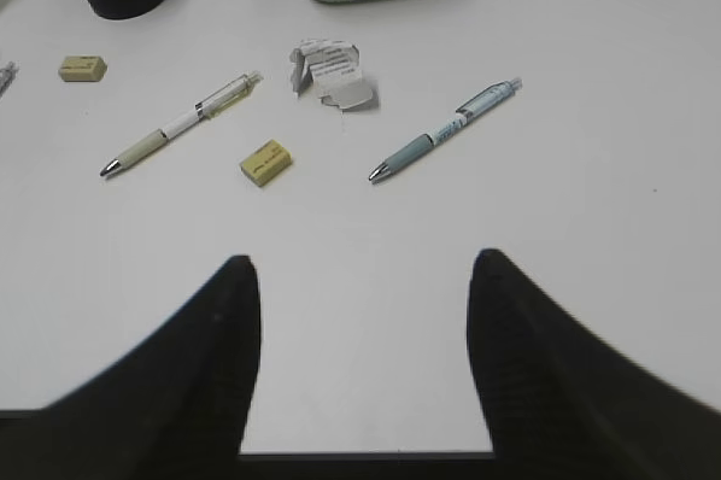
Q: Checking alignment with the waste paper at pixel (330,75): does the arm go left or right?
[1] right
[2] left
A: 2
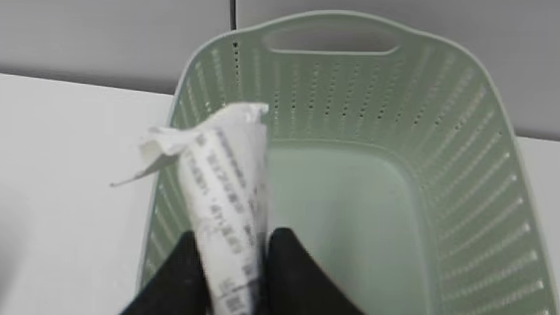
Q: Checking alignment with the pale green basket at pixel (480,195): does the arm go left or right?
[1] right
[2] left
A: 1
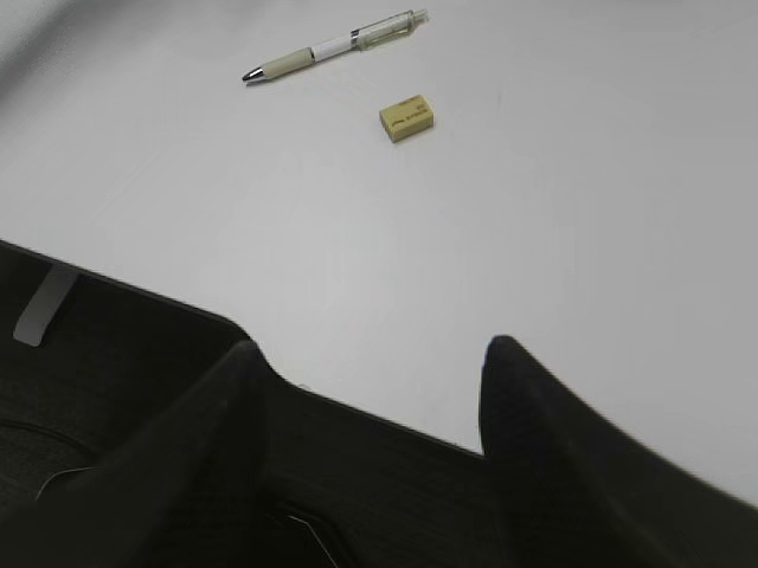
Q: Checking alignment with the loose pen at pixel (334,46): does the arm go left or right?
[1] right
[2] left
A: 2
